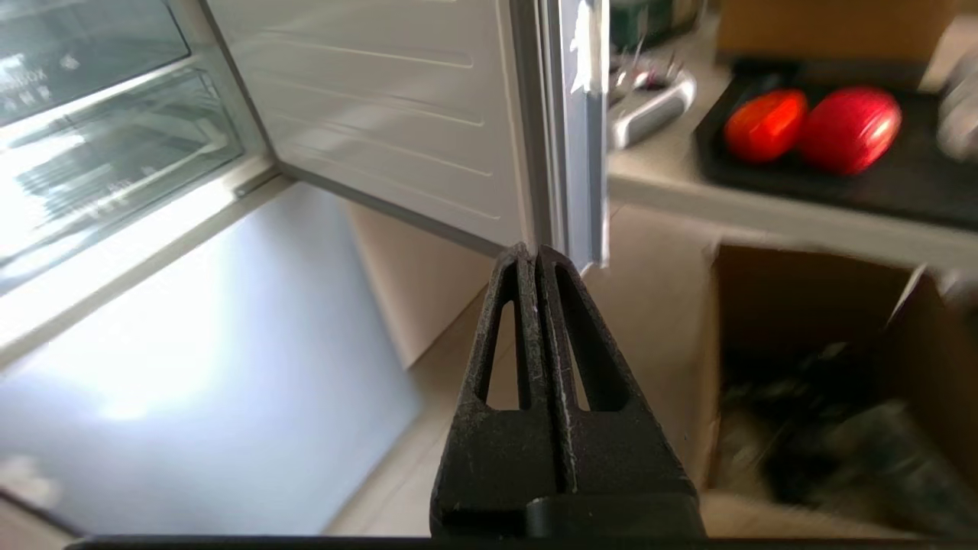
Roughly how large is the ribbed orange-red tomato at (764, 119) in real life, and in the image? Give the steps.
True size ~ 7.3 cm
Edges: (754, 98), (782, 154)
Size in pixels = sqrt((782 - 754)**2 + (154 - 98)**2) = 63 px
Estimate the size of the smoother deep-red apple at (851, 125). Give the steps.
True size ~ 9.1 cm
Edges: (833, 172), (867, 87)
Size in pixels = sqrt((867 - 833)**2 + (172 - 87)**2) = 92 px
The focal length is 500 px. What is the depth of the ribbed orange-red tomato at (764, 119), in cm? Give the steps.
Distance = focal length * true size / size in pixels = 500 * 7.3 / 63 = 57.9 cm
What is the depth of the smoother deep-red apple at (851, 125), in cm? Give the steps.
Distance = focal length * true size / size in pixels = 500 * 9.1 / 92 = 49.5 cm
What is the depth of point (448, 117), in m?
0.51
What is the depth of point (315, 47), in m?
0.60
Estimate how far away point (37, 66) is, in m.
0.64
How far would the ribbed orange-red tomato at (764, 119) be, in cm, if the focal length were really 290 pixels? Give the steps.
Distance = focal length * true size / size in pixels = 290 * 7.3 / 63 = 33.6 cm
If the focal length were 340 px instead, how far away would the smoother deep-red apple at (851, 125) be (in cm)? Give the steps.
Distance = focal length * true size / size in pixels = 340 * 9.1 / 92 = 33.6 cm
